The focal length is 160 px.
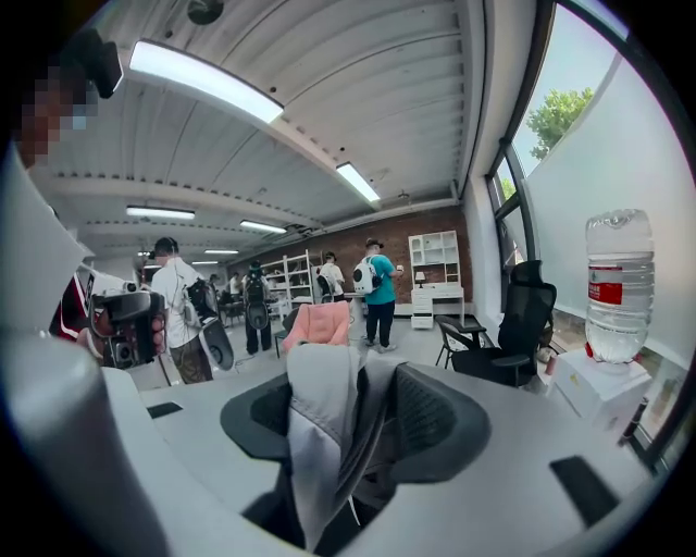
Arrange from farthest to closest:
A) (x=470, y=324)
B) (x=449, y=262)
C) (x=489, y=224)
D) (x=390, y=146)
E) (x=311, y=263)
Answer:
(x=311, y=263), (x=449, y=262), (x=470, y=324), (x=489, y=224), (x=390, y=146)

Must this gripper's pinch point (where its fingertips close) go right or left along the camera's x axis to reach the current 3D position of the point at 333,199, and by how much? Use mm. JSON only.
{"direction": "left", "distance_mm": 430}

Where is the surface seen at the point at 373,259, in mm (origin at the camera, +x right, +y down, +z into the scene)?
(338, -335, 2459)

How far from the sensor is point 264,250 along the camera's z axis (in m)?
6.55

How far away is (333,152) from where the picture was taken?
2093 millimetres

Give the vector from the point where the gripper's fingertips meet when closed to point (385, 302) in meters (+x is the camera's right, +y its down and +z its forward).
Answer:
(0.545, 0.283, 2.431)

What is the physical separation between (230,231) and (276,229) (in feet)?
6.42

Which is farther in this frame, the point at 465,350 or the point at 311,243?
the point at 311,243

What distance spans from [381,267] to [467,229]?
108.46 inches

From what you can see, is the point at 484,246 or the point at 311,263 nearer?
the point at 484,246

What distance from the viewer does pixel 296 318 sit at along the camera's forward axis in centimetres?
217.4

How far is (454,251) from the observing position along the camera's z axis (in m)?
3.49

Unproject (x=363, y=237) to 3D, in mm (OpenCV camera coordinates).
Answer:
(363, -1275, 4668)

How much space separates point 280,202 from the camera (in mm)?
3524

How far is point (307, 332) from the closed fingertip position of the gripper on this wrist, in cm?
214.0

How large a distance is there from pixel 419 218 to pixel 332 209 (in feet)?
7.71

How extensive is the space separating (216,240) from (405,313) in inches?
274.35

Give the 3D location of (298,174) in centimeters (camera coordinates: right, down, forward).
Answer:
(-93.9, -190.6, 255.1)

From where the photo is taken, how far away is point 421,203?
141.79 inches

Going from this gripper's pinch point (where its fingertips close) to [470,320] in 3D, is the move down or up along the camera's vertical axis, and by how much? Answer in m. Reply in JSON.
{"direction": "down", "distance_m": 0.840}

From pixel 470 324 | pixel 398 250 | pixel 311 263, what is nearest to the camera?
pixel 470 324

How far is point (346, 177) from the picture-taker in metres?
2.21

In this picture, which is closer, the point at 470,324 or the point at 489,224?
the point at 489,224

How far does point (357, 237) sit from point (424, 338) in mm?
3276

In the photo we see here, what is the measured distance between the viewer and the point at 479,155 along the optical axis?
1638mm

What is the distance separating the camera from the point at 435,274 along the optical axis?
377.9 cm

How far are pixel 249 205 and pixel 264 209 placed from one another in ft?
1.41
